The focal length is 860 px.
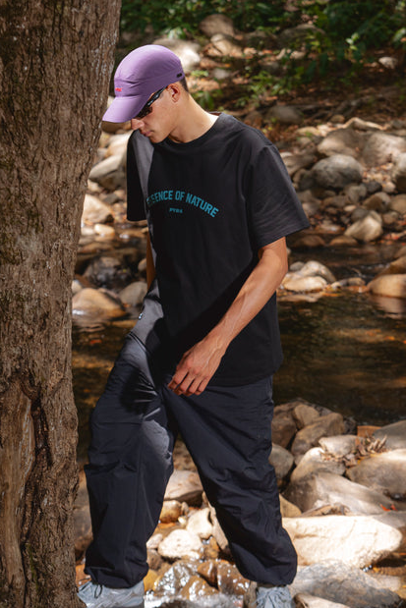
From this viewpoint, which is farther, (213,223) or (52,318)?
(213,223)

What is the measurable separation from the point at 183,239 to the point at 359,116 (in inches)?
366

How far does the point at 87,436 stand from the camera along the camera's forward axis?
546 cm

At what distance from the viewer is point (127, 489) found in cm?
294

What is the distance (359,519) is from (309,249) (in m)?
5.48

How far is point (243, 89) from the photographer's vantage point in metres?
13.4

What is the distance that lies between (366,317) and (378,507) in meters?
3.23

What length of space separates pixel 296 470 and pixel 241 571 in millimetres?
1544

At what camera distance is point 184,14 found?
15.4 m

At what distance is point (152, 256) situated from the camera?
308cm

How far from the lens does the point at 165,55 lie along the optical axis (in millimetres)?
2673

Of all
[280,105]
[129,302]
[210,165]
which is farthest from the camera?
[280,105]

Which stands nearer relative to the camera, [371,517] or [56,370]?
[56,370]

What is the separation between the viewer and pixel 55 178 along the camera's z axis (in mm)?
1675

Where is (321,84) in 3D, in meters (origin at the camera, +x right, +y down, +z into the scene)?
(1.83, -3.37, 13.13)

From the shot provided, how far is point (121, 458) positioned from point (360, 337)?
4366mm

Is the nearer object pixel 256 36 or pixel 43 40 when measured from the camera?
pixel 43 40

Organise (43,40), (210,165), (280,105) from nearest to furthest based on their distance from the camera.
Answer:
(43,40) < (210,165) < (280,105)

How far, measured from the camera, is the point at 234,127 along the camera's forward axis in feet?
9.09

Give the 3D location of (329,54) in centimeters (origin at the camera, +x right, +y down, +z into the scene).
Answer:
(199, -393, 1341)

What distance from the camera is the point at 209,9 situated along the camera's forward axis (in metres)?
15.6

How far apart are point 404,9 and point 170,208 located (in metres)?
11.7

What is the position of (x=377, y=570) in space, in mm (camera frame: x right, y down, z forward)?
(777, 1187, 3909)
